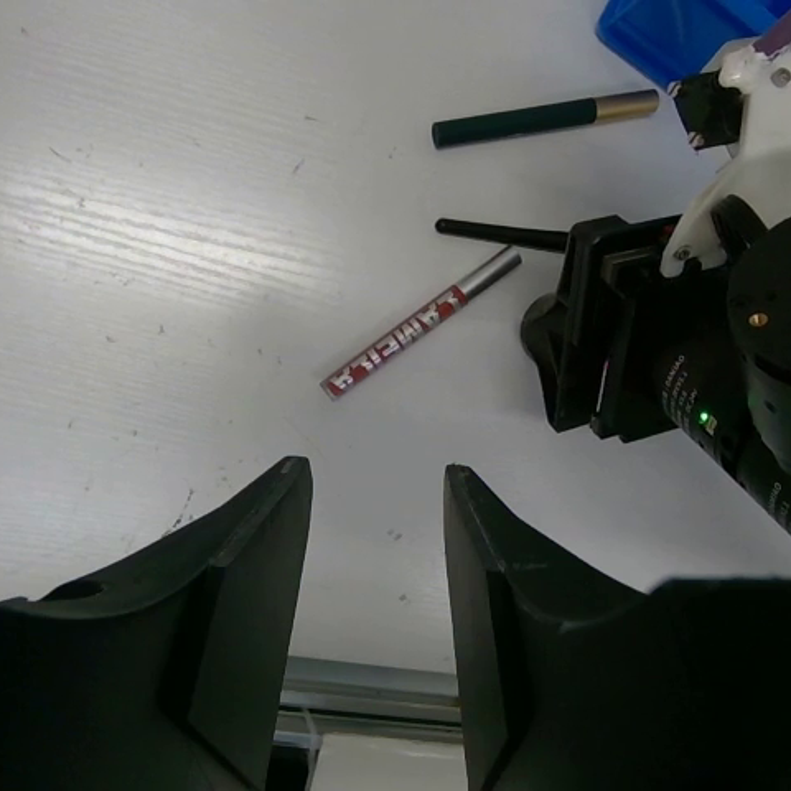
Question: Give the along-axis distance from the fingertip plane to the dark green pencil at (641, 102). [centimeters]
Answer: Around 27.8 cm.

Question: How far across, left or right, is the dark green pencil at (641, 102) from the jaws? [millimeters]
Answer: 140 mm to the right.

